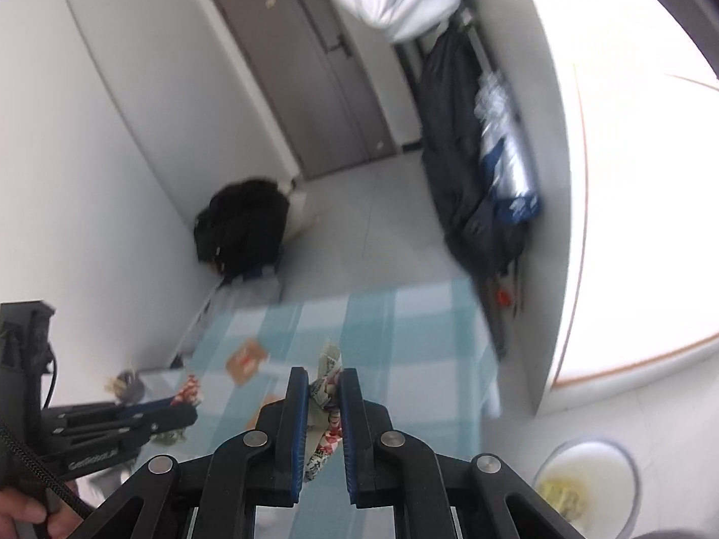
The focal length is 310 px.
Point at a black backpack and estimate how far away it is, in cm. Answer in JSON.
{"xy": [238, 231], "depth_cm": 123.3}
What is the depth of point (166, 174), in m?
1.290
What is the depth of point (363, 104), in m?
2.078
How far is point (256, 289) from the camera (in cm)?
126.8
